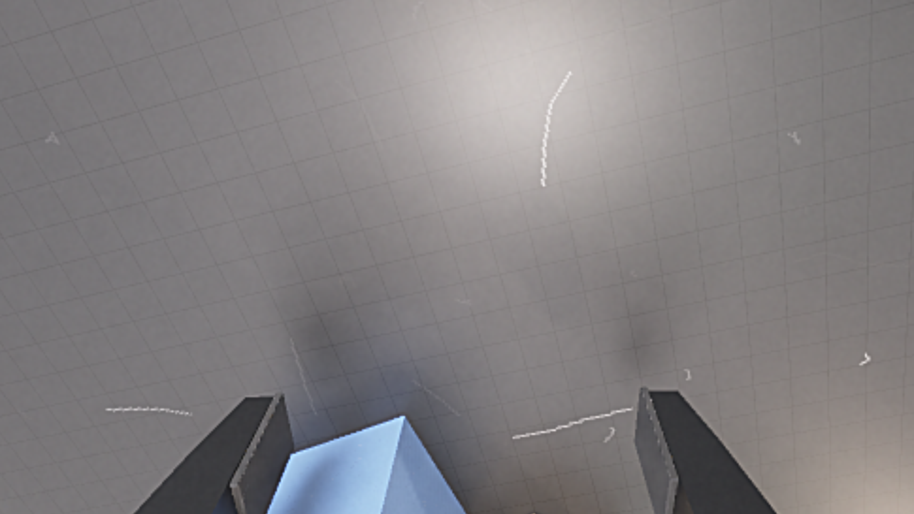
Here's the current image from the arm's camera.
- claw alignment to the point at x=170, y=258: left 2.7 inches; up 1.3 inches
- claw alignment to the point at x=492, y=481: right 0.3 inches; down 1.3 inches
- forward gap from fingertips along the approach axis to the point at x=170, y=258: 0.6 inches
